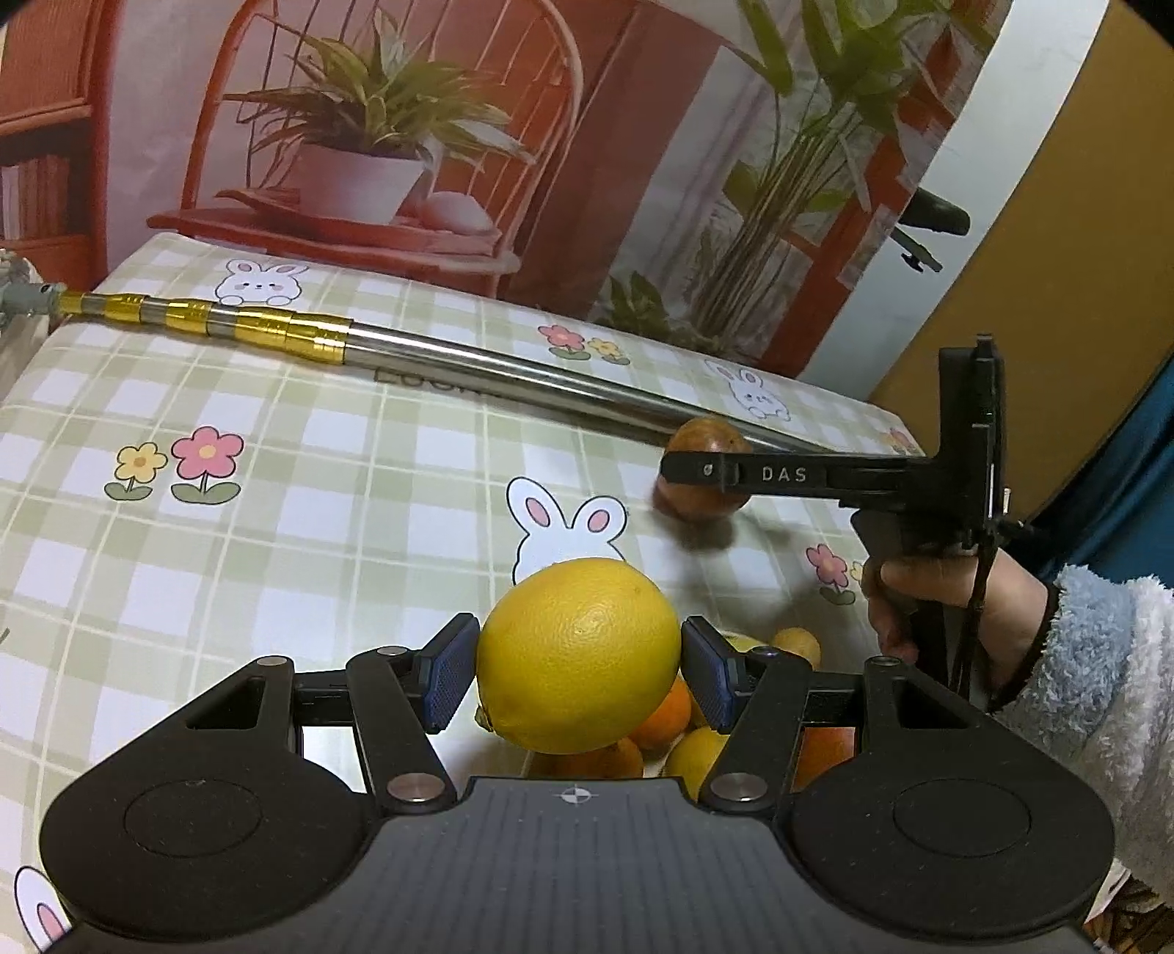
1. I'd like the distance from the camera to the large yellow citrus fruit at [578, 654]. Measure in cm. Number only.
12.1
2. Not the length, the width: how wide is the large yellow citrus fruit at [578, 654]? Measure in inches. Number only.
2.0
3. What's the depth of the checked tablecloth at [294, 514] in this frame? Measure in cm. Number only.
23.8
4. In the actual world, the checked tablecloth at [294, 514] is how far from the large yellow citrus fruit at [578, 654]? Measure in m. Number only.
0.181
